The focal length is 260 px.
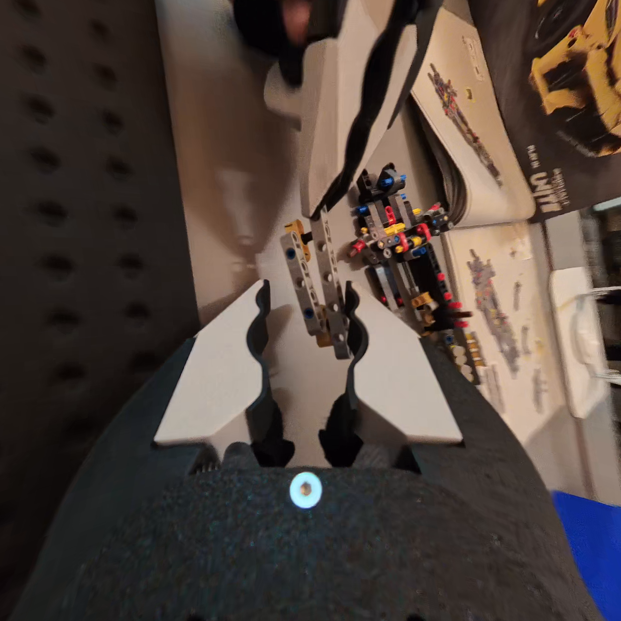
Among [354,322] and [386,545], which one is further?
[354,322]

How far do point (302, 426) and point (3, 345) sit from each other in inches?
5.63

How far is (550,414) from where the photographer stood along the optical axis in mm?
343

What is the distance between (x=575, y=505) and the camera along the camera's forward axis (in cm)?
30.6

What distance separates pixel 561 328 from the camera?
0.387 metres

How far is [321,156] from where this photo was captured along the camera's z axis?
116mm

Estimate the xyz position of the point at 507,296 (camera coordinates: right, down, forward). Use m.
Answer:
(0.237, -0.017, 0.313)

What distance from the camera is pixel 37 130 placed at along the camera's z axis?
103 mm

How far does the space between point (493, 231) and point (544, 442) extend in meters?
0.277

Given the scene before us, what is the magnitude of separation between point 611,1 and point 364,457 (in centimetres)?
50.1

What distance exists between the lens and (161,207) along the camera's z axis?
0.125 m

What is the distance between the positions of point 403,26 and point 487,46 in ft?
1.227

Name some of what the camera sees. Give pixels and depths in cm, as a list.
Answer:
- dark box (551, 141): 33.1 cm

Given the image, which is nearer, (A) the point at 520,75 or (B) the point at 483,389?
(B) the point at 483,389

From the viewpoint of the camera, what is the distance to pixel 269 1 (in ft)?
0.453

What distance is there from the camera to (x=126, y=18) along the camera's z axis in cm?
12.4

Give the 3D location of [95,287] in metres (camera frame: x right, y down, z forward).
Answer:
(-0.088, -0.010, 0.106)

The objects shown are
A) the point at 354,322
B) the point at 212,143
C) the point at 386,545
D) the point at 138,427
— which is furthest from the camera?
the point at 212,143
